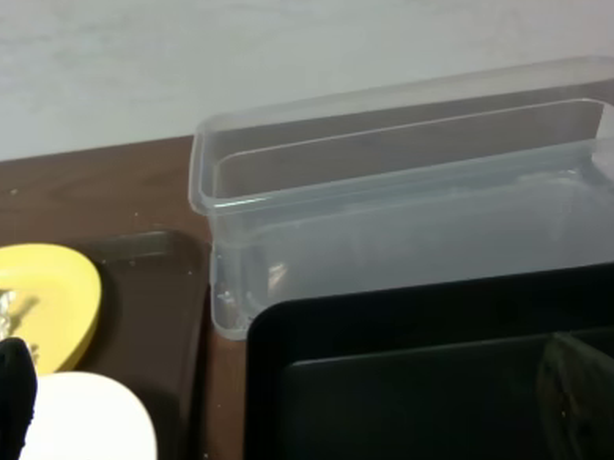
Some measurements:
Measured along the approach axis, the fingertips are short of the brown tray at 151,262 by 10.9 in.
The black tray at 391,386 lies ahead of the gripper tips, along the gripper axis, by 5.6 in.
The up/down offset of the black tray at 391,386 from the tool axis, in the end effector's frame, is 5.6 in down.
Seen from the wrist camera, the brown tray at 151,262 is offset from the fingertips by 4.0 in left.
